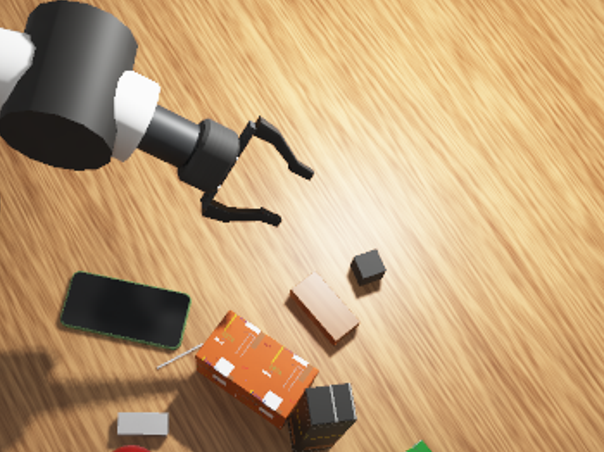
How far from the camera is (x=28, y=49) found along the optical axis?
699 millimetres

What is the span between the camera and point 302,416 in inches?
31.33

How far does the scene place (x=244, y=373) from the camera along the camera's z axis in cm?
87.7

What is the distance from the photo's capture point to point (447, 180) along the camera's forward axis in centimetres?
107.4

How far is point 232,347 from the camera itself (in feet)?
2.91

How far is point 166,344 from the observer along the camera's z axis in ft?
3.10

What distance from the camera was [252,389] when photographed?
871mm

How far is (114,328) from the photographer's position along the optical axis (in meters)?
0.95
